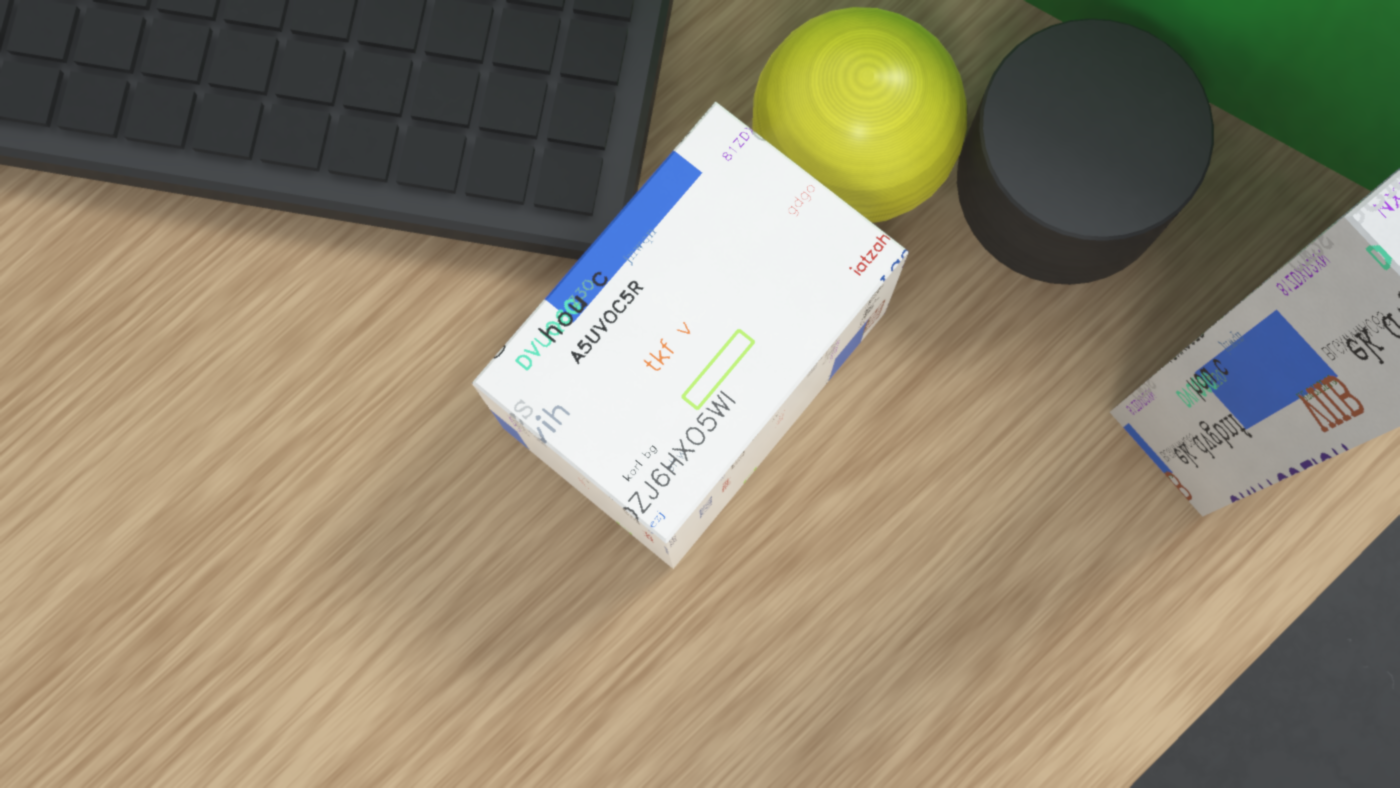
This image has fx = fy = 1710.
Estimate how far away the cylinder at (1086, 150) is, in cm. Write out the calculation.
Real size ≈ 7.1 cm
Edges: (1032, 278), (1140, 28)
Size in pixels = √((1140 - 1032)² + (278 - 28)²) = 272 px
Depth = focal length × real size / size in pixels = 1710 × 7.1 / 272 = 44.6 cm
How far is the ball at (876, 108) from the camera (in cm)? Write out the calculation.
Real size ≈ 5.4 cm
Edges: (786, 38), (952, 167)
Size in pixels = √((952 - 786)² + (167 - 38)²) = 210 px
Depth = focal length × real size / size in pixels = 1710 × 5.4 / 210 = 44.0 cm
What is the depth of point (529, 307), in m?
0.47
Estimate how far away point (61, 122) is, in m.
0.47
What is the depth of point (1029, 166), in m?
0.43
